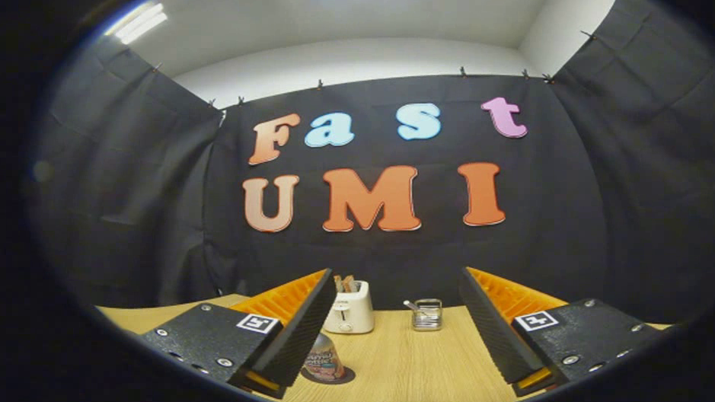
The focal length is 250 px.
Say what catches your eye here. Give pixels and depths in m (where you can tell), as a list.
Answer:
- dark round coaster (342, 376)
- wooden counter (406, 365): 0.425 m
- white toaster (351, 308): 0.593 m
- small clear glass cup (426, 315)

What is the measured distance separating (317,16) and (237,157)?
155.3 cm

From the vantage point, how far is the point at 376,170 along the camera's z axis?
0.98 meters

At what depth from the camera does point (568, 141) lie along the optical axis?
2.563 feet

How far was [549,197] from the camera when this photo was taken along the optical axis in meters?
0.79

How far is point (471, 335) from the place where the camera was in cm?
52.0

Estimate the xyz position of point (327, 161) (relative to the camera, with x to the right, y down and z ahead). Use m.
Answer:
(-0.129, -0.188, 1.040)

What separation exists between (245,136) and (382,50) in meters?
1.43

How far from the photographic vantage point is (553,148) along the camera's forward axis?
0.81m

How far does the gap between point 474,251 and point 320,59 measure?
6.376 ft

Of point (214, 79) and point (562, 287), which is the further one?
point (214, 79)

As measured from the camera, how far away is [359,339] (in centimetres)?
58.7

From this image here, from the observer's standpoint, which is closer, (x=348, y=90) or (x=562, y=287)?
(x=562, y=287)

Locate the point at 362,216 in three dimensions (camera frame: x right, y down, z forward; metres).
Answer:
(0.016, 0.069, 0.957)

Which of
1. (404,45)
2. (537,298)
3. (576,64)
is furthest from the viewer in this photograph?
(404,45)

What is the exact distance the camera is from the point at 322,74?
1679mm

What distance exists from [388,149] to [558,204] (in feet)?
2.50

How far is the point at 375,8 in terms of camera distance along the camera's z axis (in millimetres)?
1461
